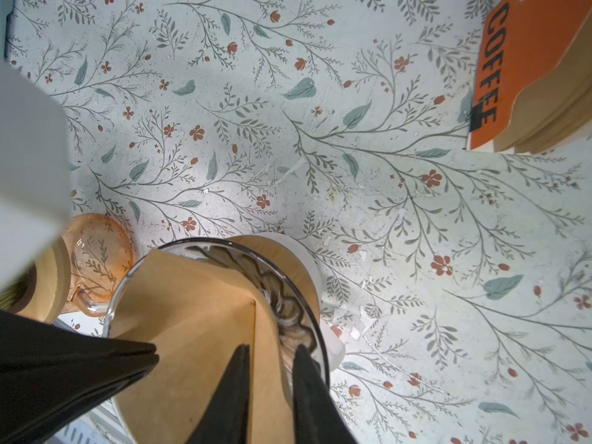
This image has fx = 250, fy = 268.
### Please compute the straight-line distance between the surface at (133,96) and the surface at (4,378). Report lengths in m. Number only.
0.299

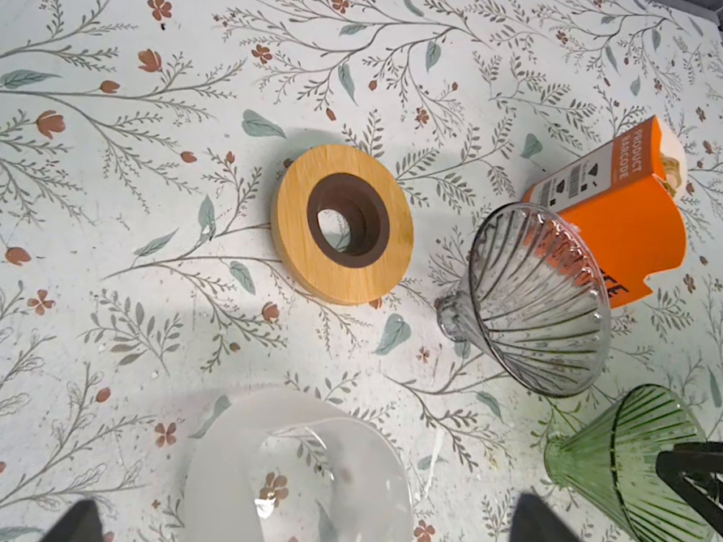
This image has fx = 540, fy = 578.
### Please compute the straight-line distance between the surface at (423,216) and the surface at (396,288). Report lengths in m. Number only.
0.061

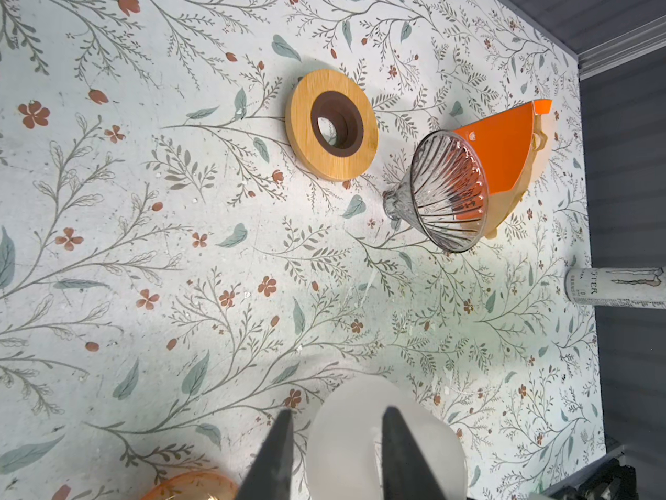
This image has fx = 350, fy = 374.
### Please compute the straight-line distance between the surface at (120,131) and the surface at (212,178). Report lengths in m. Number only.
0.071

